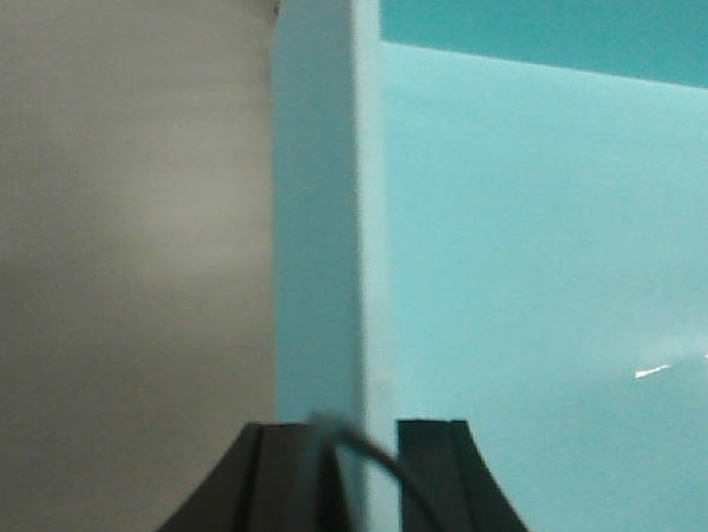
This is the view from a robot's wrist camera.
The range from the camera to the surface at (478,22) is 21 centimetres.
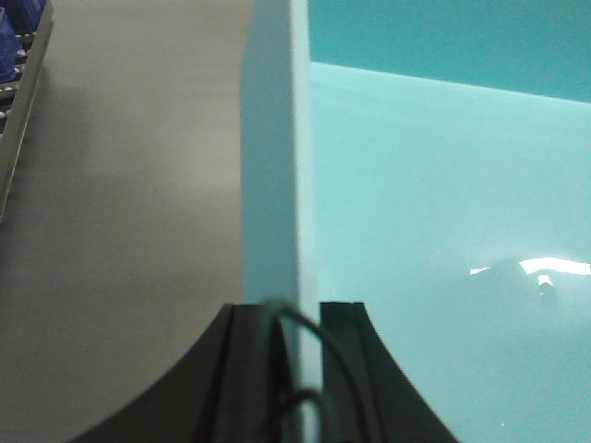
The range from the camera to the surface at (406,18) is 21 centimetres.
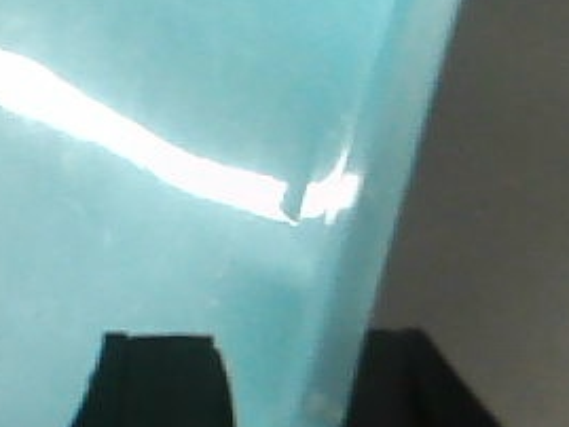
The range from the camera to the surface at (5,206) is 19 centimetres.
